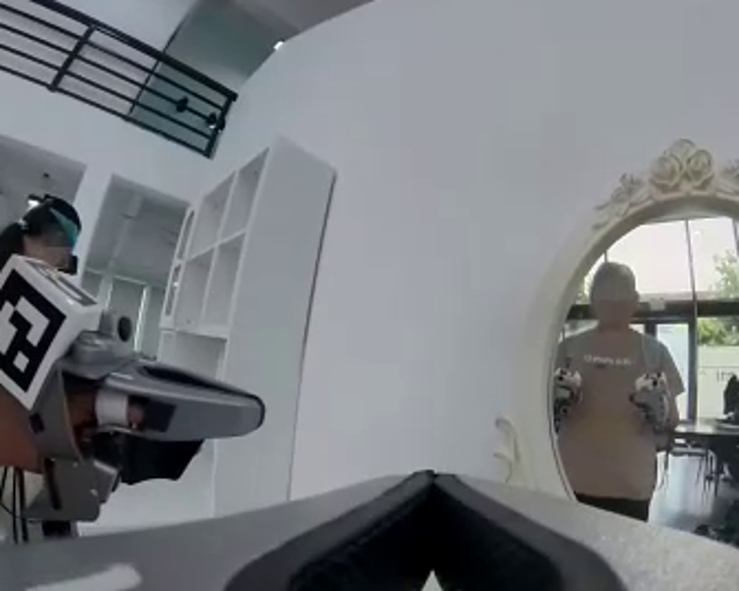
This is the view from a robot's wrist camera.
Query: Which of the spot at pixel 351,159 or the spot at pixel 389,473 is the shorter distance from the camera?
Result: the spot at pixel 389,473
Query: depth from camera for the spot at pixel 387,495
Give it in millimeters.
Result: 88 mm
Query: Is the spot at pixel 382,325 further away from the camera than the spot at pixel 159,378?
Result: yes
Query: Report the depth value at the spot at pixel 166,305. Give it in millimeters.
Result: 1613 mm
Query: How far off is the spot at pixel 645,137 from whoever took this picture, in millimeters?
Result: 427 mm
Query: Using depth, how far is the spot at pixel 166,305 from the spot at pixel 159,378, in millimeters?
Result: 1648 mm
